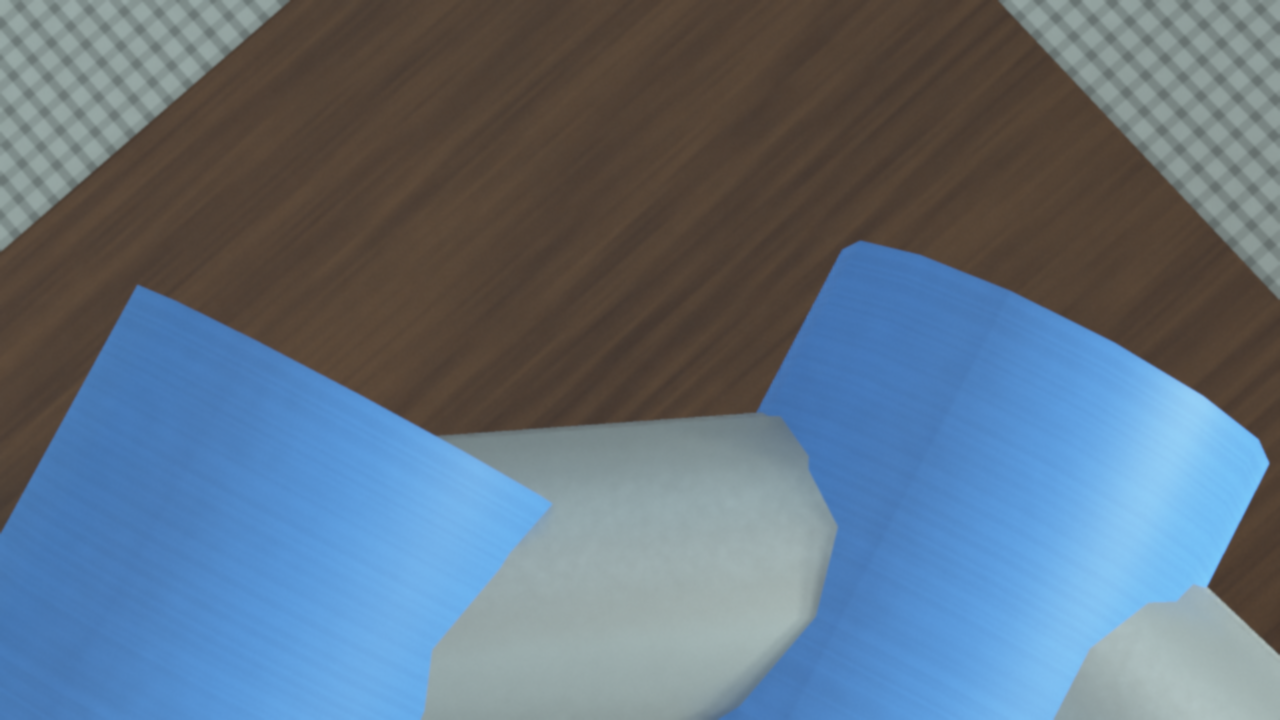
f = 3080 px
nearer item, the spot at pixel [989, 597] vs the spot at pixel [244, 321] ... spot at pixel [989, 597]
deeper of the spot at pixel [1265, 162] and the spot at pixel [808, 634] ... spot at pixel [1265, 162]
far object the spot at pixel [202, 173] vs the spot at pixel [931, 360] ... spot at pixel [202, 173]
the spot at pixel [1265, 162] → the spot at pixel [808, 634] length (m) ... 1.076
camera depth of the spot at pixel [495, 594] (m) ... 0.611
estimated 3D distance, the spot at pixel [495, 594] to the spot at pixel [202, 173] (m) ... 0.486
